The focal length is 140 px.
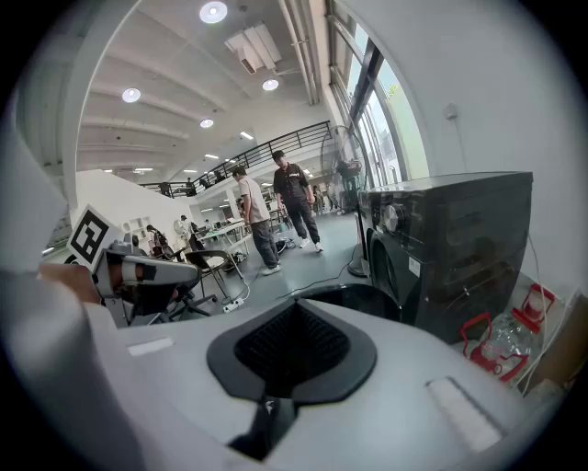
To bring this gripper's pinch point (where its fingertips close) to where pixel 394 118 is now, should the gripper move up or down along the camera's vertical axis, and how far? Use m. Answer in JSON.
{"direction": "up", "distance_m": 1.615}

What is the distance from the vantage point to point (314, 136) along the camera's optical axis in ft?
14.115

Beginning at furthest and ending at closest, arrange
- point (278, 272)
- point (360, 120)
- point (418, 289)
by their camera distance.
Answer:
point (360, 120), point (278, 272), point (418, 289)

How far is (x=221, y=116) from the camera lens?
3.526m

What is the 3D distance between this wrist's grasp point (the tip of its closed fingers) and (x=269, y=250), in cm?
191.0

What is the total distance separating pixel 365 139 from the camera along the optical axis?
2643 millimetres

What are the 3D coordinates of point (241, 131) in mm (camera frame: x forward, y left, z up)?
(3999, 1900, 3486)

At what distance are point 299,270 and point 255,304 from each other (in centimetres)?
68.7

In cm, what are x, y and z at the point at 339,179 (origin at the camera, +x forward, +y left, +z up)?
(123.2, -40.7, 49.1)

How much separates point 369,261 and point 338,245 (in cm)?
145.8

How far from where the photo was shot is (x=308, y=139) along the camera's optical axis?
14.201 feet

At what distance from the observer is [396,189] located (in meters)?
0.279

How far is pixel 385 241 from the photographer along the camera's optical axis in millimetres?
381

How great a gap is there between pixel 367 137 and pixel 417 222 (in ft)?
10.795

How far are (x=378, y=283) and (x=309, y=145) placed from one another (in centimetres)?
491.9

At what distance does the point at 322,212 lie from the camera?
4715mm

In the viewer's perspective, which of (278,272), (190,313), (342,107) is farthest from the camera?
(342,107)

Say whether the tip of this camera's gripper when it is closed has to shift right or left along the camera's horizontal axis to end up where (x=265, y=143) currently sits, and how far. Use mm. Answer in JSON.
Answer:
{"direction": "left", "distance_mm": 1030}

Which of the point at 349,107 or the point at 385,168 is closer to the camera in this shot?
the point at 385,168

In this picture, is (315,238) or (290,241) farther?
(290,241)

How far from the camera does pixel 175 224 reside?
150.80 inches

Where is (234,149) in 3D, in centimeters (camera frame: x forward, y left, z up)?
(426.5, 217.4, 292.1)

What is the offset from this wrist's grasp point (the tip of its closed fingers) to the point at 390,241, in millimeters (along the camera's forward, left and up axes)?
(230, -265, 27)

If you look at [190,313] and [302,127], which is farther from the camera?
[302,127]

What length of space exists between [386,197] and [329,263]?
1524mm

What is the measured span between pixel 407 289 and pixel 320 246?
6.190ft

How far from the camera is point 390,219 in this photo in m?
0.288
